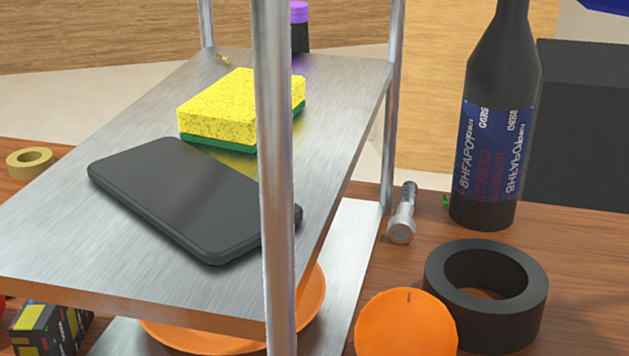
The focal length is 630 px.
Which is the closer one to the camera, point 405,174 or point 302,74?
point 302,74

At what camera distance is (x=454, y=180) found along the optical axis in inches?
28.58

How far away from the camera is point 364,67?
0.642m

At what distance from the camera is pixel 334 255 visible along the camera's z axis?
660mm

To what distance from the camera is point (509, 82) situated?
63.3 cm

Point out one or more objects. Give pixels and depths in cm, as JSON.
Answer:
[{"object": "bolt", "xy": [403, 218], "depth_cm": 69.1}, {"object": "box", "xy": [48, 336], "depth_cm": 49.7}]

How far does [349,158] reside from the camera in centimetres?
47.1

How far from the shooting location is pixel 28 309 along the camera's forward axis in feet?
1.665

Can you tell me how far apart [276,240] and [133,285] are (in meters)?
0.105

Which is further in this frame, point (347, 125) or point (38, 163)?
point (38, 163)

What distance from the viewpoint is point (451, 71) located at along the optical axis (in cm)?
253.6

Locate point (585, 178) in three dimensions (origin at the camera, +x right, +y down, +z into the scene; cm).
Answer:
(79.0, 0.1, 184.7)

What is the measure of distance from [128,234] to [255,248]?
7.9 centimetres

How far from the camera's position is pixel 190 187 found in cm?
41.7

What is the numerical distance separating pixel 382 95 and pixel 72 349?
1.174 ft

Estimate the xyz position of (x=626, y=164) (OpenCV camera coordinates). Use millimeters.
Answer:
(884, -38, 1798)

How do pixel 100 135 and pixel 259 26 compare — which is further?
pixel 100 135

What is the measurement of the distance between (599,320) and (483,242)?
0.414 ft
